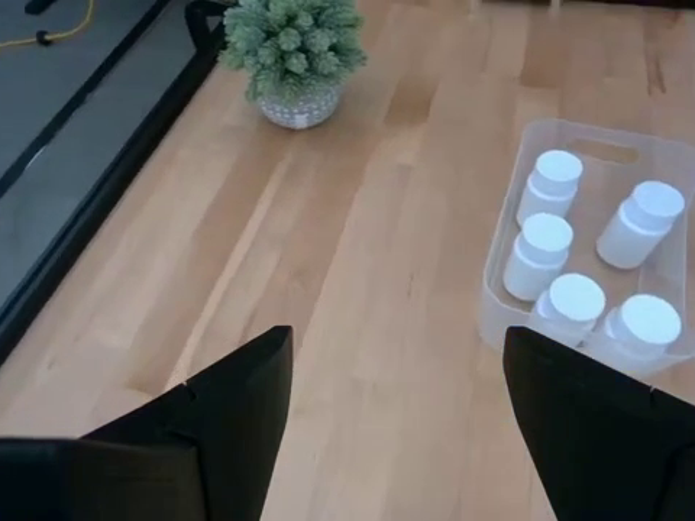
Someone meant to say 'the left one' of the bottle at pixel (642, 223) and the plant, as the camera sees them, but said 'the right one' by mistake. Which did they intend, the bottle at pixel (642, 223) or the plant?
the plant
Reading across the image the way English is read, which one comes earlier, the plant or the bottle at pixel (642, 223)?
the plant
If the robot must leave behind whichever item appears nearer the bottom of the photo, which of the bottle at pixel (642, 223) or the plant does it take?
the plant
